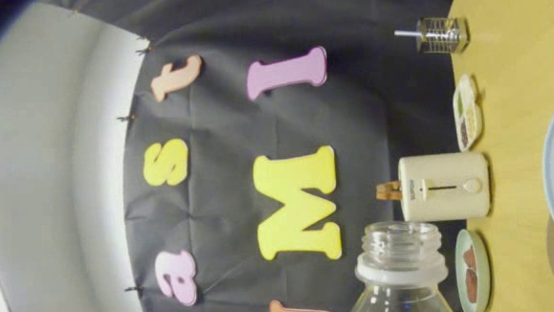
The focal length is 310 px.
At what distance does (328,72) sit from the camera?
0.918 metres

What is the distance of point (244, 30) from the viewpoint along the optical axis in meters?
1.119

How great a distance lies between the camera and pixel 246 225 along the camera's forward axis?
0.940 meters

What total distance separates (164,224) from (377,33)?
1041 mm

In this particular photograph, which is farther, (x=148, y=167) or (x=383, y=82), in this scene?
(x=148, y=167)

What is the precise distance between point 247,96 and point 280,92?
12.4 centimetres

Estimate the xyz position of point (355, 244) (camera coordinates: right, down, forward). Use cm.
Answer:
(21.3, 28.1, 80.1)

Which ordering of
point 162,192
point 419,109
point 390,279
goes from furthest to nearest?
point 162,192, point 419,109, point 390,279

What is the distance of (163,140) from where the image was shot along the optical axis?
1192mm

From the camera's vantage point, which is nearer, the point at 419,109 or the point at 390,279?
the point at 390,279

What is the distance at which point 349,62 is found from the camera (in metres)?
0.896

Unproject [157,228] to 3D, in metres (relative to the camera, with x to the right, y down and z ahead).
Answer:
(-0.495, 0.276, 1.127)

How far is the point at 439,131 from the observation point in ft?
2.436

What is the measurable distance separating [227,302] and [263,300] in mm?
156

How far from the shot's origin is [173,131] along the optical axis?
116.7 centimetres

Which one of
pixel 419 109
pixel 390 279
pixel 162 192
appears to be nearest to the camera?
pixel 390 279

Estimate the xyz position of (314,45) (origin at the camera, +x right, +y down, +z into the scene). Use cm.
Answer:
(8.5, -42.2, 96.7)

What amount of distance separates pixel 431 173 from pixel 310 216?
49.7 cm

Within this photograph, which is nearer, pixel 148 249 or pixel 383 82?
pixel 383 82

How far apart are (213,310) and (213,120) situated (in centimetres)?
74.9

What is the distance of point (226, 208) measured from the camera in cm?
98.5

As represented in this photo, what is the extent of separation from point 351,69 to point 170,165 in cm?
70.9

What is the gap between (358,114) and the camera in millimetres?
858
